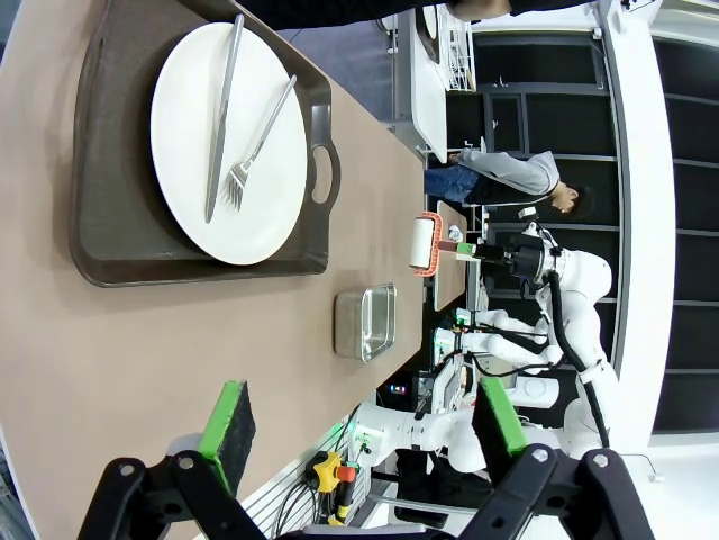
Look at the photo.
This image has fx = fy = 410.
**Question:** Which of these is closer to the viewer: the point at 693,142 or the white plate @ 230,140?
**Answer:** The white plate @ 230,140.

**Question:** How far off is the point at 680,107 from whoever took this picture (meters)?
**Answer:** ~3.35 m.

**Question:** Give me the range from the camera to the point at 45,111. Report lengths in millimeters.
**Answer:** ~210 mm.

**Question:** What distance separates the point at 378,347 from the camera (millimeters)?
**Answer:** ~769 mm.

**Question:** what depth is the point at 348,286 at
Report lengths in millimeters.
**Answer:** ~719 mm.

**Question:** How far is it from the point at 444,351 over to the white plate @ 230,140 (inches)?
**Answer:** ~81 in.

